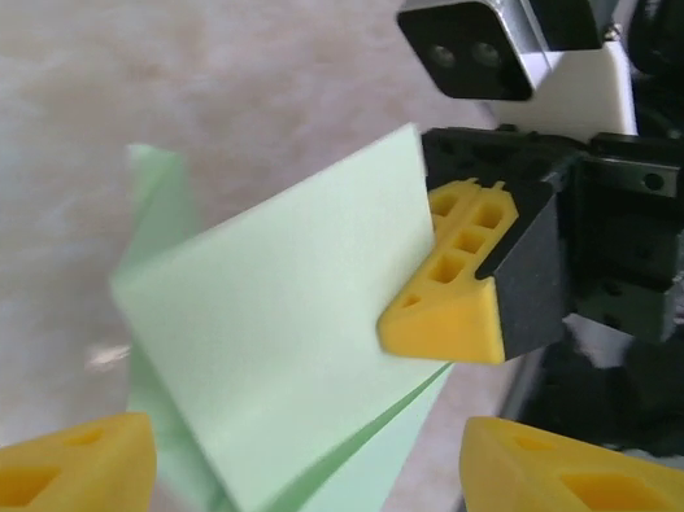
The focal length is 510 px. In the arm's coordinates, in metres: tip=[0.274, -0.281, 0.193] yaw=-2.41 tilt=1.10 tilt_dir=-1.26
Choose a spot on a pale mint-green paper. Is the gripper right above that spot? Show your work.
Pale mint-green paper: at (284, 427)
Going straight down, the gripper lands at: (208, 456)
Error right in the image ≈ 0.021 m
Error up in the image ≈ 0.009 m
Image right, in the arm's axes = (cos(yaw), sin(yaw)) = (cos(-2.41), sin(-2.41)) = (-0.744, -0.668)
Image up, in the arm's axes = (-sin(yaw), cos(yaw)) = (0.668, -0.744)
Move = error right × image right + error up × image up = 0.021 × (-0.744, -0.668) + 0.009 × (0.668, -0.744) = (-0.010, -0.021) m
Target = tip + move = (0.274, -0.281) + (-0.010, -0.021) = (0.264, -0.302) m
Length of the move = √((-0.010)² + (-0.021)²) = 0.023 m
Lined up (within 0.02 m)? 0.023 ≥ 0.02, so no
